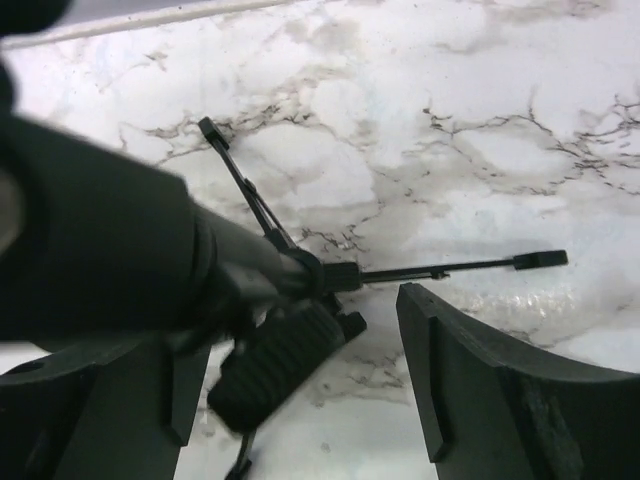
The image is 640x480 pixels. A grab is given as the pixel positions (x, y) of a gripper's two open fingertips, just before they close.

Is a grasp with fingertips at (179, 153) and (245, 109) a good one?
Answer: Yes

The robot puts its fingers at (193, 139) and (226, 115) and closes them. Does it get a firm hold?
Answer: Yes

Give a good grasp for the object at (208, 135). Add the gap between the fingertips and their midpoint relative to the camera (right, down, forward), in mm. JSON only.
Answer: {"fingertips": [[192, 152], [235, 118]], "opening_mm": 32, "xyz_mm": [-63, -62, 226]}

